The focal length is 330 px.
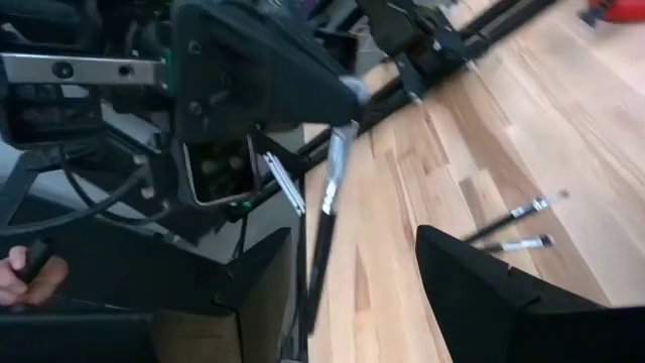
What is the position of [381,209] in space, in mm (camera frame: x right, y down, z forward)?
(90, 48, 561)

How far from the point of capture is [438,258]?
0.09 m

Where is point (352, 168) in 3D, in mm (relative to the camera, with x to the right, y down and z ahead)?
(47, -25, 669)

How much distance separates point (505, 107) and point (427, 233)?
1.538ft

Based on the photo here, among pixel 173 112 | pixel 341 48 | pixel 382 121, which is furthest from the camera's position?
pixel 382 121

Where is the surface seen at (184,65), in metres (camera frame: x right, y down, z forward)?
(-0.060, -0.048, 0.134)

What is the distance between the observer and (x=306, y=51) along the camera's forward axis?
5.24 inches

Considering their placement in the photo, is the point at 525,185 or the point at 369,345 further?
the point at 369,345

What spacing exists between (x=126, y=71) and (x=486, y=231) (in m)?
0.42

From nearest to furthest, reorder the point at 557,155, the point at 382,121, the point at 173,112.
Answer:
the point at 173,112 < the point at 557,155 < the point at 382,121

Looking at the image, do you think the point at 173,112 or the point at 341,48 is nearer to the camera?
the point at 173,112

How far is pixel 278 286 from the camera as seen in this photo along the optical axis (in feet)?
0.28

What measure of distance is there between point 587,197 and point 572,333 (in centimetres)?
39.9

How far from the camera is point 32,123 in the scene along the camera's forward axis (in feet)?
0.41

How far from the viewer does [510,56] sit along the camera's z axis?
52.0 centimetres

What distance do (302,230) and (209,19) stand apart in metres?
0.58

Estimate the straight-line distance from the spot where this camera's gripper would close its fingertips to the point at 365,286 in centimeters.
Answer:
42.6

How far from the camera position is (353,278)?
532 mm

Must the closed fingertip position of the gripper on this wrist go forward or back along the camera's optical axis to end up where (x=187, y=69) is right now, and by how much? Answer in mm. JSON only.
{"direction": "forward", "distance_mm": 26}

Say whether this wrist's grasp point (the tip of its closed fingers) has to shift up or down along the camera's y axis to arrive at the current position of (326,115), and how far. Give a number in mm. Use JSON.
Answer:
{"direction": "up", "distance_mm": 44}

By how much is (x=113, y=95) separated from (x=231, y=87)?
0.160 feet

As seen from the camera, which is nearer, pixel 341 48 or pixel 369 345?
pixel 341 48

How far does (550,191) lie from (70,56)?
452mm

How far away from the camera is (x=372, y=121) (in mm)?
679

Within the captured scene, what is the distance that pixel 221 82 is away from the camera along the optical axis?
143 mm

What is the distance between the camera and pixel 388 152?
24.25 inches

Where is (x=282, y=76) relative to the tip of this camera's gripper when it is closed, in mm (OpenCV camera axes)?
(-29, -60, 20)
